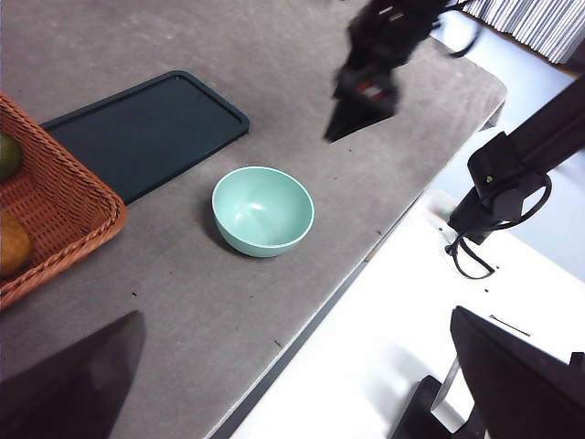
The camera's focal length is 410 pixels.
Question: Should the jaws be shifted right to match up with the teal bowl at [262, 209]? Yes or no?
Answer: no

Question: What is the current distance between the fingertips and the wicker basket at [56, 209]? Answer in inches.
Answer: 17.2 in

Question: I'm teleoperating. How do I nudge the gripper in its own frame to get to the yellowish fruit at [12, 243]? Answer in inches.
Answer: left 10.4 in; down 3.2 in; forward 9.6 in

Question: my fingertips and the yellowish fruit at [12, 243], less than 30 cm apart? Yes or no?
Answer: no

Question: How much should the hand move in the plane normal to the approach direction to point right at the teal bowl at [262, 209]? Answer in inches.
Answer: left 1.9 in; down 4.1 in

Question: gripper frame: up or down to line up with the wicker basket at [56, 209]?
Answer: down

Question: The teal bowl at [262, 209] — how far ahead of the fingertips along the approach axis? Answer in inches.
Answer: 15.9 in

